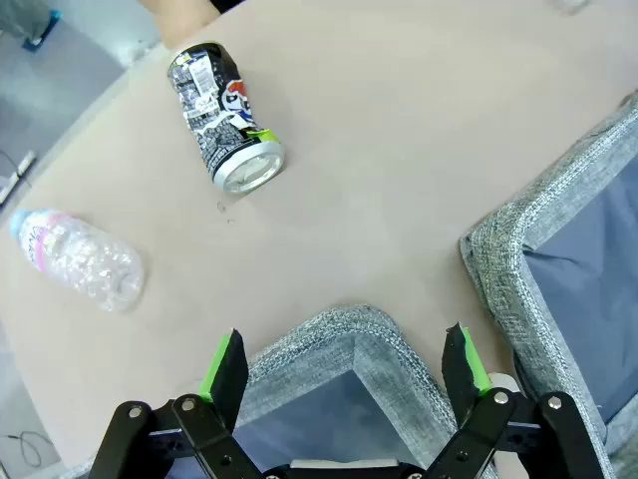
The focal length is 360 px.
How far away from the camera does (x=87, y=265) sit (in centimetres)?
24.6

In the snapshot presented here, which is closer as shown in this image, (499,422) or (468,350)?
(499,422)

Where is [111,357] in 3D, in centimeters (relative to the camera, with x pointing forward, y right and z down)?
(26.7, -18.2, 9.7)

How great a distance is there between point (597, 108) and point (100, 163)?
44.2 centimetres

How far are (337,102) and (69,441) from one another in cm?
41.4

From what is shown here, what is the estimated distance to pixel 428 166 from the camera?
239mm

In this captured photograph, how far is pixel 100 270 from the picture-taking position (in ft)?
0.83

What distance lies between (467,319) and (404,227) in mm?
76

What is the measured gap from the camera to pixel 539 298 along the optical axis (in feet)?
0.48

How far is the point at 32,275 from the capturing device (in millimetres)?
295

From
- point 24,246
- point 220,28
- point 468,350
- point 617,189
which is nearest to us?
point 468,350

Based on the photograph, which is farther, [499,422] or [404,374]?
[404,374]

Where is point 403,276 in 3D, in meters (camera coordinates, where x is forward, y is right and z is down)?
(0.235, 0.055, 0.021)

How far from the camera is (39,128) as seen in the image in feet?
4.55

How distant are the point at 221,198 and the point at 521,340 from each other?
0.22 meters

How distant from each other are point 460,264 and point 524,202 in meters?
0.07

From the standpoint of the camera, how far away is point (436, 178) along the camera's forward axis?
238 mm

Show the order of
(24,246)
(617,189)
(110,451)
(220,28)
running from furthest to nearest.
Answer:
(220,28)
(24,246)
(617,189)
(110,451)

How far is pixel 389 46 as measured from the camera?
25.3cm

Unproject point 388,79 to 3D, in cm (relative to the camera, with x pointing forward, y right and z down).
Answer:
(25.1, 5.1, -12.6)

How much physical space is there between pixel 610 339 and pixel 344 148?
0.25 m

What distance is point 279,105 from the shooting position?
0.862 feet

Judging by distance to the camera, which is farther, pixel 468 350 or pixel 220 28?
pixel 220 28
